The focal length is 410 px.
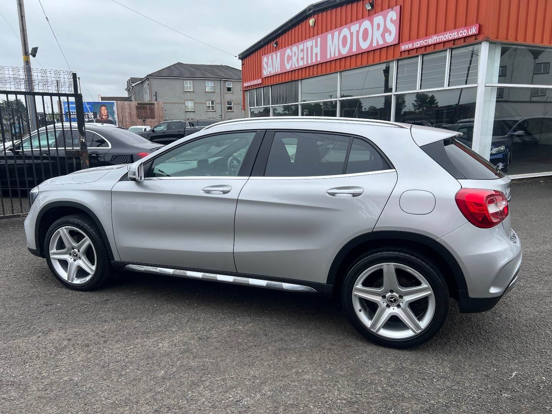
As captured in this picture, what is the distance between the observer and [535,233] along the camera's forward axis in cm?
584

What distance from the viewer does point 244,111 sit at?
20781 millimetres

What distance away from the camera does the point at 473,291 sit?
2754 millimetres

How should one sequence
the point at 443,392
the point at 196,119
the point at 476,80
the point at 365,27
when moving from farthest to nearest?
the point at 196,119 > the point at 365,27 > the point at 476,80 > the point at 443,392

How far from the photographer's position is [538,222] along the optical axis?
251 inches

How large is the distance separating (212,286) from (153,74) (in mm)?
55338

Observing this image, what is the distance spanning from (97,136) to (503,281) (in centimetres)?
763

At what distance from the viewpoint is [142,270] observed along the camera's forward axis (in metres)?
3.71

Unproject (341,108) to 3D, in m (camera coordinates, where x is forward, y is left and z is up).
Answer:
(13.19, -2.12, 3.17)

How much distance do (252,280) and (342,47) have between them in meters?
10.9

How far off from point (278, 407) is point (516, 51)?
9.80 metres

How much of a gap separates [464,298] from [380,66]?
32.2 feet

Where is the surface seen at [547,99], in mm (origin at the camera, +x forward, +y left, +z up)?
(10188, -6762, 2668)

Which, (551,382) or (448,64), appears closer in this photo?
(551,382)

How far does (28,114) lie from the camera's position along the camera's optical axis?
22.6 feet

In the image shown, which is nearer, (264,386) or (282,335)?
(264,386)

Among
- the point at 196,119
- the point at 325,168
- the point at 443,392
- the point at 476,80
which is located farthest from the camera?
the point at 196,119

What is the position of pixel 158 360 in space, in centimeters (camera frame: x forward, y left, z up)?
(283, 81, -106)

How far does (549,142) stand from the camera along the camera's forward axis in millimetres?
10641

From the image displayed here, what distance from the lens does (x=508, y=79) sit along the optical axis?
9.21m

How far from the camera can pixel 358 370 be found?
272 cm

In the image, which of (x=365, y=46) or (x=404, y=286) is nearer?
(x=404, y=286)

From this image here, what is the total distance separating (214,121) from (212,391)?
40.7m
